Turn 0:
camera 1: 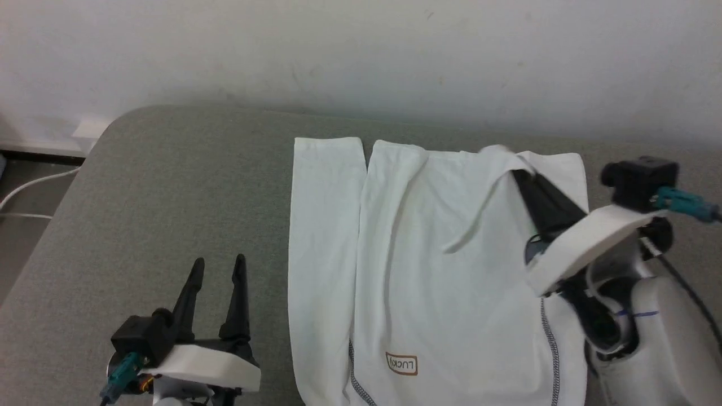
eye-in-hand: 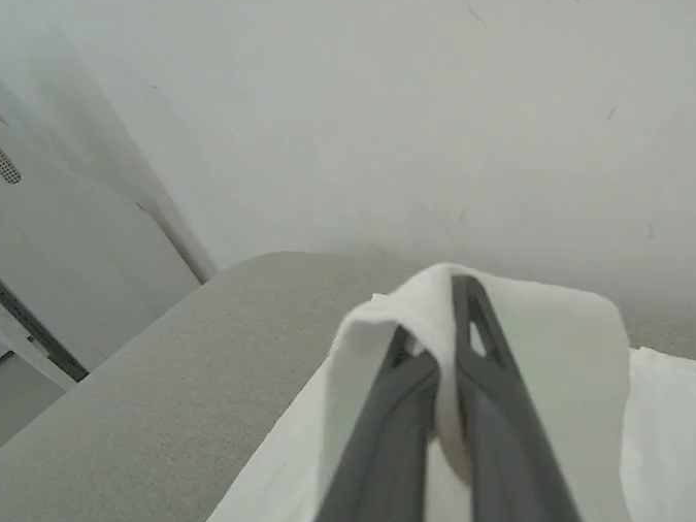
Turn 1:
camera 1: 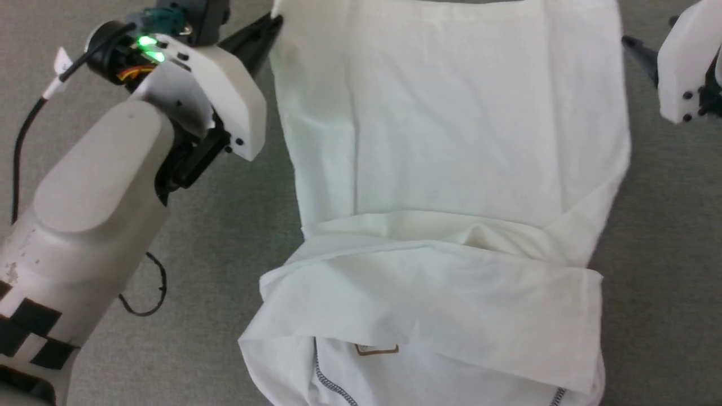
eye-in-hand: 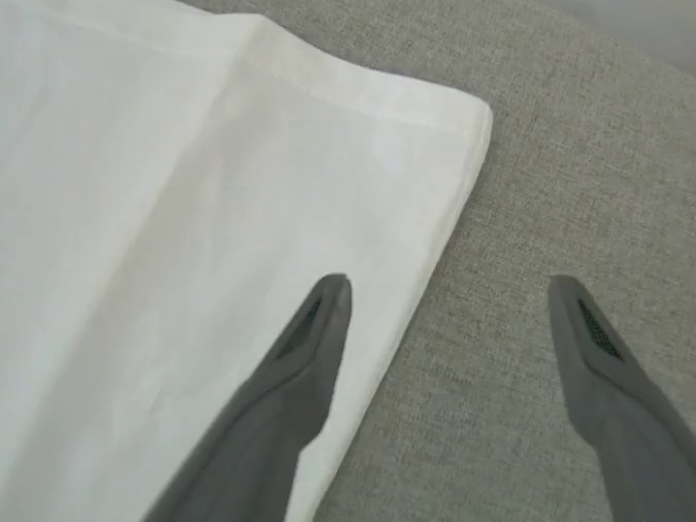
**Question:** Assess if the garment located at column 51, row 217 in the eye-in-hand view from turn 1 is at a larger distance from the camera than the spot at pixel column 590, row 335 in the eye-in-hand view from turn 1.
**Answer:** yes

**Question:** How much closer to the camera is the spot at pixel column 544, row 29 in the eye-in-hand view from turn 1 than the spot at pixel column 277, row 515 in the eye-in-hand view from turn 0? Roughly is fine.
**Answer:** 6 inches

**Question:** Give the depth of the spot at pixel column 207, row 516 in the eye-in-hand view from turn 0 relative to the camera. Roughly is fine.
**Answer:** 14 inches

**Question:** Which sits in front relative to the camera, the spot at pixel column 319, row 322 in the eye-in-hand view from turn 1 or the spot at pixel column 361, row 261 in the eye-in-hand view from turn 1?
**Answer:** the spot at pixel column 319, row 322 in the eye-in-hand view from turn 1

